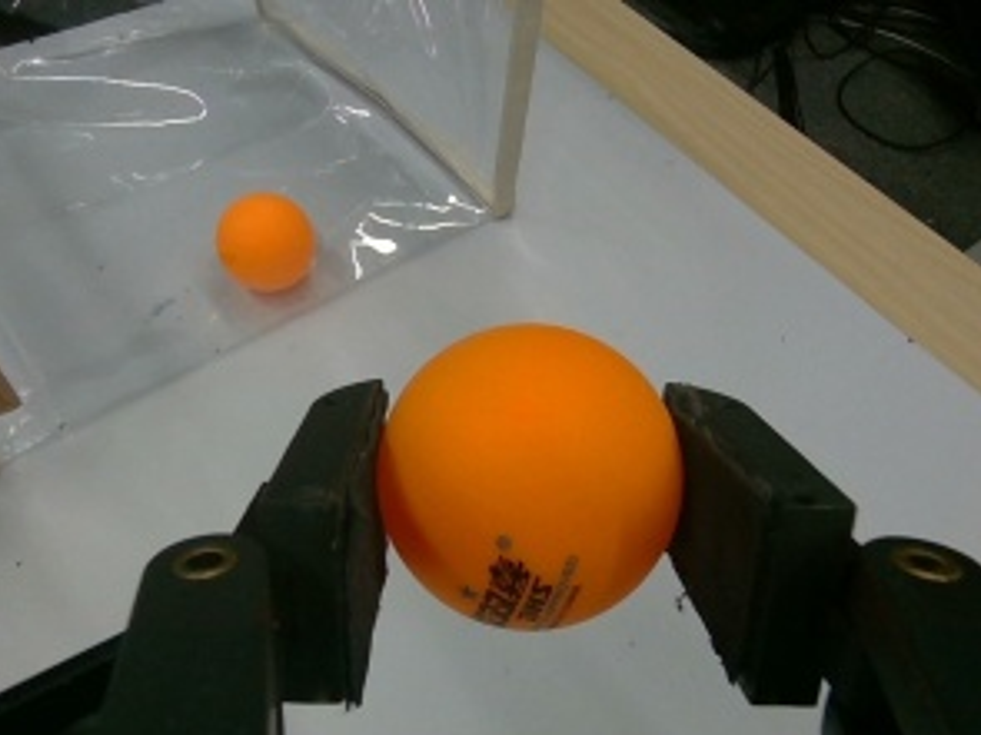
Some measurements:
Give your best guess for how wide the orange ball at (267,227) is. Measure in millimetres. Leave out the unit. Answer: 38
